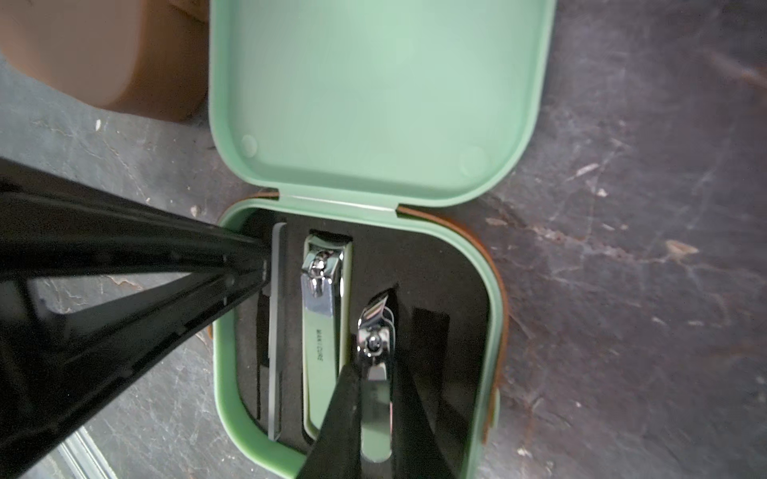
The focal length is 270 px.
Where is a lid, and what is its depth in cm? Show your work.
Location: (374, 82)
Opposite edges: (209, 111), (538, 111)
Span in pixels = 538 - 209 = 329 px
Physical span: about 11.3 cm
Distance from the camera = focal length * physical span / span in pixels = 270 * 11.3 / 329 = 9.3 cm
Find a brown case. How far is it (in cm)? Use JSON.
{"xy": [104, 54], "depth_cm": 10.0}
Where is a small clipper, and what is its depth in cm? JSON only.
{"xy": [376, 345], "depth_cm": 8.7}
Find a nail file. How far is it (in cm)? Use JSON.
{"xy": [276, 331], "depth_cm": 11.1}
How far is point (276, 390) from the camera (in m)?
0.115
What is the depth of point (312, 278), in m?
0.096
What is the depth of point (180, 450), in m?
0.166
